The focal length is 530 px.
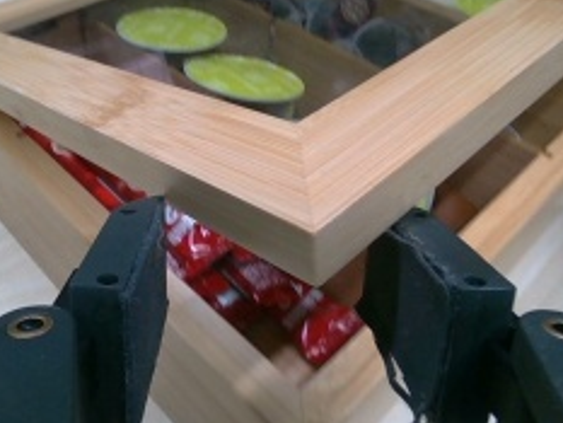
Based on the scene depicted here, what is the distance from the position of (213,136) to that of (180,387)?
0.09 meters

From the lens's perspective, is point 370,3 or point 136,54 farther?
point 370,3

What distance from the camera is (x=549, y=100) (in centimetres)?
26.5

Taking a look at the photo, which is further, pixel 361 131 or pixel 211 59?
pixel 211 59

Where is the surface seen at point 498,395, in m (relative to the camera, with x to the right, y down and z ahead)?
(0.030, 0.026, 0.076)

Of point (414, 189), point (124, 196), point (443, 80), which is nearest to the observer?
point (414, 189)

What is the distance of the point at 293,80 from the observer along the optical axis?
0.23 metres

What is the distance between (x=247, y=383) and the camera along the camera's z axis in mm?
130

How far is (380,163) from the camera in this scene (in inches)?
3.68

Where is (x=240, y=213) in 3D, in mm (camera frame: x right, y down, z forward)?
(-7, 0, 92)

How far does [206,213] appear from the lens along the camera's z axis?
0.329 feet

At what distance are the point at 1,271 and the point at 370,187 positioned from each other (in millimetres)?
206

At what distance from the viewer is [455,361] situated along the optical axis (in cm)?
7.7

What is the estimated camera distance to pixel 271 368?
0.437ft

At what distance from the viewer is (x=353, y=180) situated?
0.09 m

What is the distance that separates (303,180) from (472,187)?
159mm

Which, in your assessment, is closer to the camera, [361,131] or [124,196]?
[361,131]

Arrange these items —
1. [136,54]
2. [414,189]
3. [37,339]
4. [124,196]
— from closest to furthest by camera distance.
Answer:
1. [37,339]
2. [414,189]
3. [124,196]
4. [136,54]

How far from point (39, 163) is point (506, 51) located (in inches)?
5.80

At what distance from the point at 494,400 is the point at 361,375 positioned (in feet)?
0.20

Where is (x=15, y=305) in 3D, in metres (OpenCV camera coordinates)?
(-0.117, 0.042, 0.220)

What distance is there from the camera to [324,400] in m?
0.13

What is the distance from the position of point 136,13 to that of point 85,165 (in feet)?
0.30
